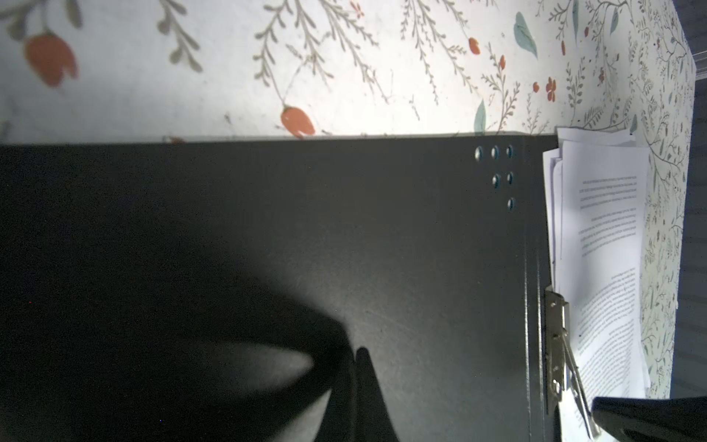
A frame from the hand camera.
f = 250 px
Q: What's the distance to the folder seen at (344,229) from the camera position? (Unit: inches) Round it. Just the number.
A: 4
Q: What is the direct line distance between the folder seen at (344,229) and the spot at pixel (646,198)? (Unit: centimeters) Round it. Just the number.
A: 47
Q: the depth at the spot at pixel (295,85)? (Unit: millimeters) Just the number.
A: 84
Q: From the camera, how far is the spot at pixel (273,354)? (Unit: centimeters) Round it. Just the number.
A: 8
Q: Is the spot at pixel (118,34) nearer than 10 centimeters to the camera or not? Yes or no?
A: yes
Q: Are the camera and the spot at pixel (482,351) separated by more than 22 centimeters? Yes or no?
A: no
